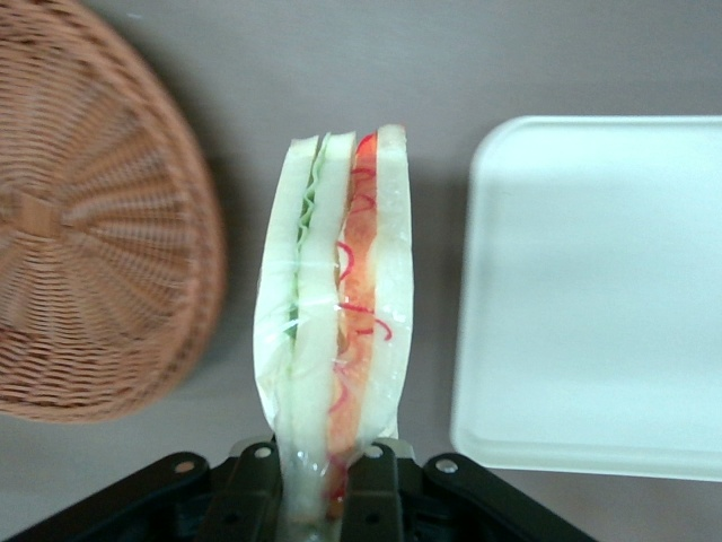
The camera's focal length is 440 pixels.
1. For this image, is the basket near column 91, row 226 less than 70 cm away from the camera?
Yes
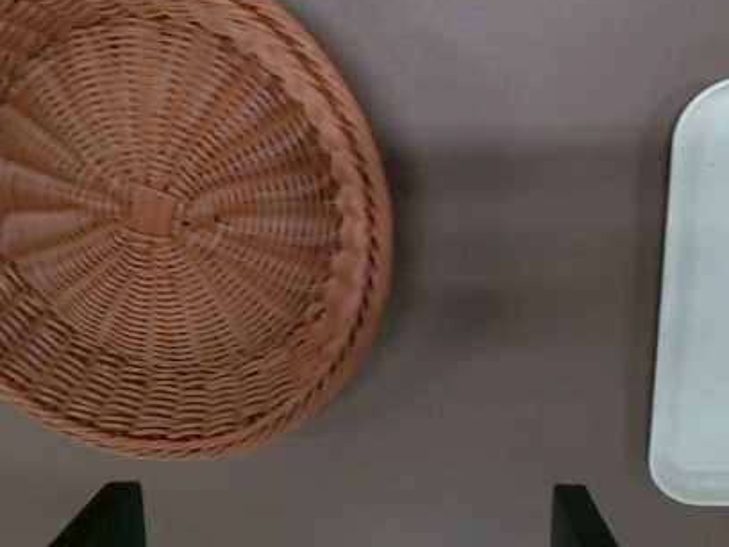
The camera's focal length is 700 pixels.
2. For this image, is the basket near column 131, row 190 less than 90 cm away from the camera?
Yes
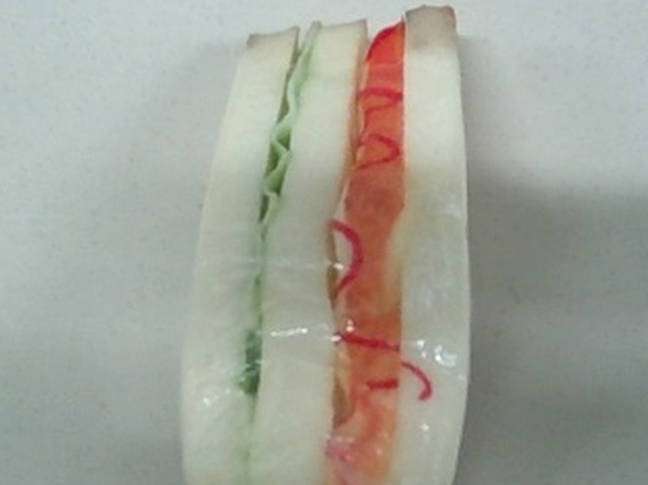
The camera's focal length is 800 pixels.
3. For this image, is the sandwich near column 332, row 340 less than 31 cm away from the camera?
Yes
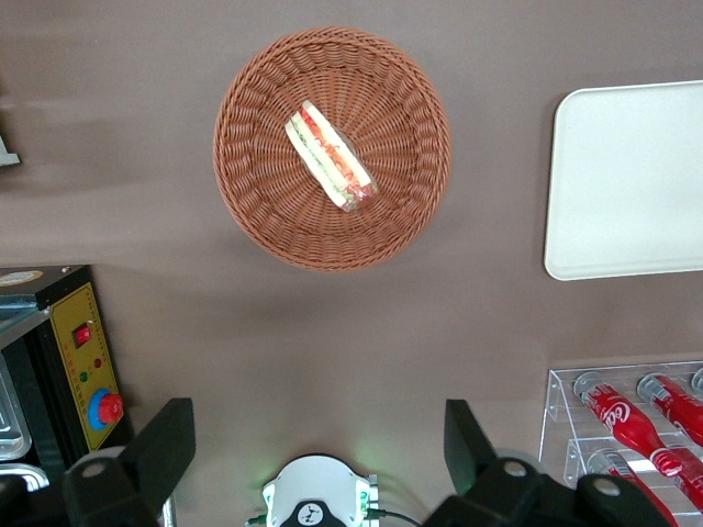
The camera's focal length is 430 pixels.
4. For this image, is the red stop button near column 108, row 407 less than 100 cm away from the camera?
Yes
